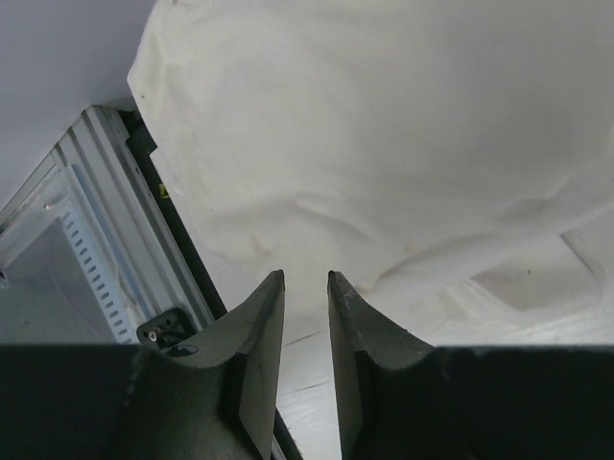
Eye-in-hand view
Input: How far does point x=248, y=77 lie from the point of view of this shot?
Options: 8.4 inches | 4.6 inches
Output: 8.4 inches
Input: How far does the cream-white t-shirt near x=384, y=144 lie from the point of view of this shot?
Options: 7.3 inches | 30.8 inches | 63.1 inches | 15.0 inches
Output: 7.3 inches
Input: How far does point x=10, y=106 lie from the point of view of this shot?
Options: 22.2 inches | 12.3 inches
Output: 12.3 inches
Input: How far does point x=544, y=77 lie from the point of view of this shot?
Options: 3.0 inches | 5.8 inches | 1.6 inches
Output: 5.8 inches
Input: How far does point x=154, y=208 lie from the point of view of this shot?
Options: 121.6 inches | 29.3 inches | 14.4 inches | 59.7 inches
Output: 14.4 inches
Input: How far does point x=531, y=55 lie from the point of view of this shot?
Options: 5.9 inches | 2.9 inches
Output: 5.9 inches
